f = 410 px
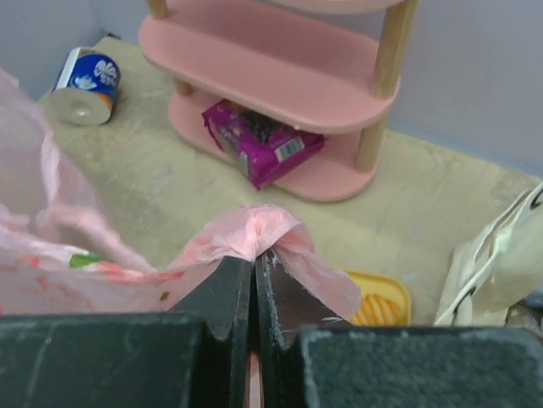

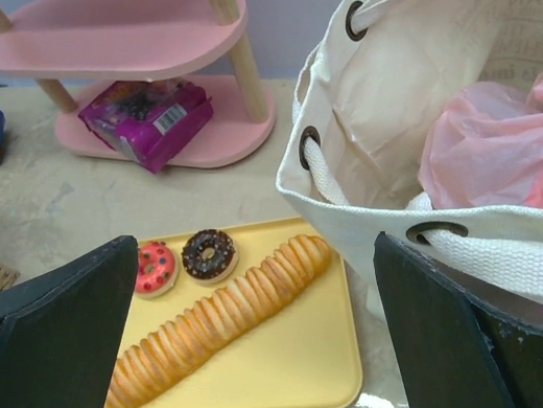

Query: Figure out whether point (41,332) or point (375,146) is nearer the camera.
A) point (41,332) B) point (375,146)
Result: A
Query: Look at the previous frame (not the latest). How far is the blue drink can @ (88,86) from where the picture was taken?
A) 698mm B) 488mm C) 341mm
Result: A
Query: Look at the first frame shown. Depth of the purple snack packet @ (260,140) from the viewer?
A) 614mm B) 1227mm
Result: A
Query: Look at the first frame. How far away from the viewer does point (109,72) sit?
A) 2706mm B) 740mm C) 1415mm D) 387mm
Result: B
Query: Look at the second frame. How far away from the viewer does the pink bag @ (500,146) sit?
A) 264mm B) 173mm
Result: A
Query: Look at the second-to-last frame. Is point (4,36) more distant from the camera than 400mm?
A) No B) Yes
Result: B
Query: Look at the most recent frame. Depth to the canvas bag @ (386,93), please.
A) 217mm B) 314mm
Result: B
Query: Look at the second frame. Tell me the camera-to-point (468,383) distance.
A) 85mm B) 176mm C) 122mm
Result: A
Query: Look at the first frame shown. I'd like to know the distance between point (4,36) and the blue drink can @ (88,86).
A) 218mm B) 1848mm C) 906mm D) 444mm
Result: A
